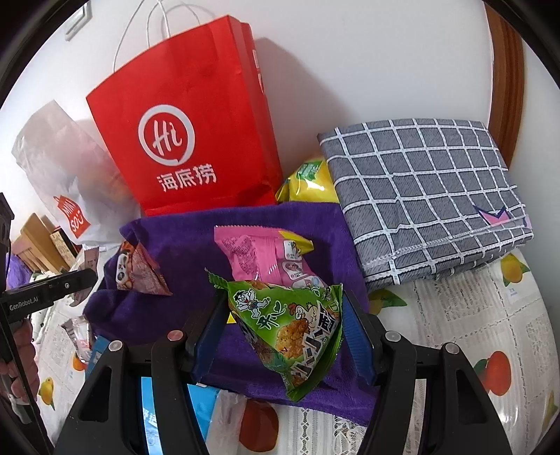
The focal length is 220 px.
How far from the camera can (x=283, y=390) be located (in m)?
0.125

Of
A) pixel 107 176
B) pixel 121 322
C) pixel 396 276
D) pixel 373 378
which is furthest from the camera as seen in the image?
pixel 107 176

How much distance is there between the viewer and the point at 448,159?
0.239 m

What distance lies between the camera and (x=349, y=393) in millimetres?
113

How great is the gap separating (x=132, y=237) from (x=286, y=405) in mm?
326

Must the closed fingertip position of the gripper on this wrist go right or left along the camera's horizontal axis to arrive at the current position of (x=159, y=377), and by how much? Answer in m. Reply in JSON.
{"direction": "left", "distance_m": 0.039}

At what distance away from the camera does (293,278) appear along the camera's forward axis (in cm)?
18.0

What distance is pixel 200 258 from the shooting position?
0.270 meters

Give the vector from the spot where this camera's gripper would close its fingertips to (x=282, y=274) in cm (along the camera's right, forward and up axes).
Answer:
(-0.2, 4.7, 0.6)

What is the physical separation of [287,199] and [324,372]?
23.5 centimetres

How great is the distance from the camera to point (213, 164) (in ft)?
0.793

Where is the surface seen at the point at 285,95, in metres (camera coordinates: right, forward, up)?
(0.002, 0.278, 0.218)

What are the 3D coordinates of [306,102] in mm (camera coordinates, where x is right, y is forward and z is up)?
(33, 285, 210)

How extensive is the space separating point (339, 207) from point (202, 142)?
0.178 meters

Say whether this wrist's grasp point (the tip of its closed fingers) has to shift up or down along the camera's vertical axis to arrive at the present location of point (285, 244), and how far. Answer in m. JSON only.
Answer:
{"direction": "up", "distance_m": 0.031}

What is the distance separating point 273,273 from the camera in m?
0.173

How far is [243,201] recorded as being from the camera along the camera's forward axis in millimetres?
282

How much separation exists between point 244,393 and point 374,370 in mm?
115

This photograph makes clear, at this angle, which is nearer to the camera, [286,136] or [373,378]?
[373,378]

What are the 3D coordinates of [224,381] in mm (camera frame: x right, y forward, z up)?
(-45, 132, -108)

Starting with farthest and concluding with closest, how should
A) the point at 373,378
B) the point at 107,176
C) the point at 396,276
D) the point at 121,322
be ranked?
the point at 107,176 > the point at 121,322 > the point at 396,276 > the point at 373,378

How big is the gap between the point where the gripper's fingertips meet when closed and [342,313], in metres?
0.038

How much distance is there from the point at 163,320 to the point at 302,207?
217 mm

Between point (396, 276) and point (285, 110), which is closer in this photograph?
point (396, 276)

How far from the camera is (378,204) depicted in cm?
22.1

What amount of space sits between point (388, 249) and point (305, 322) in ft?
0.456

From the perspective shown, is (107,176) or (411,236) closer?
(411,236)
